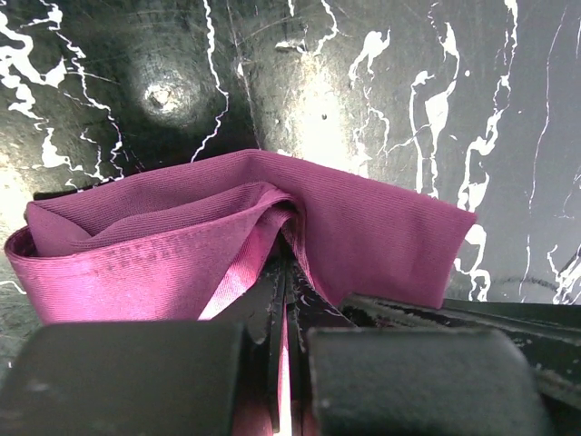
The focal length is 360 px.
Between the surface at (329,96) and the surface at (124,341), the one closer to the camera is the surface at (124,341).
The 3D distance between the surface at (124,341) and the surface at (329,96) comes to 12.5 cm.
The surface at (6,284) is at a depth of 11.2 cm.
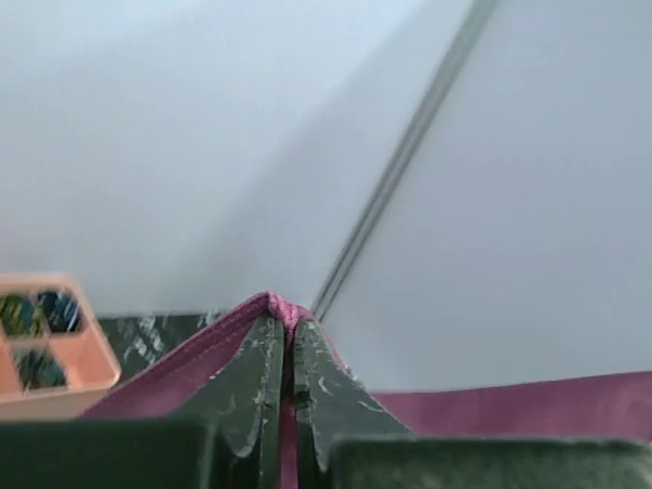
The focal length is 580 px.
Between the surface at (138,77) and the surface at (348,205), the one closer to the camera is the surface at (138,77).
The 3D distance between the surface at (138,77) and the surface at (14,295) comes to 36.8 cm.
The surface at (348,337) is at a depth of 127.7 cm.
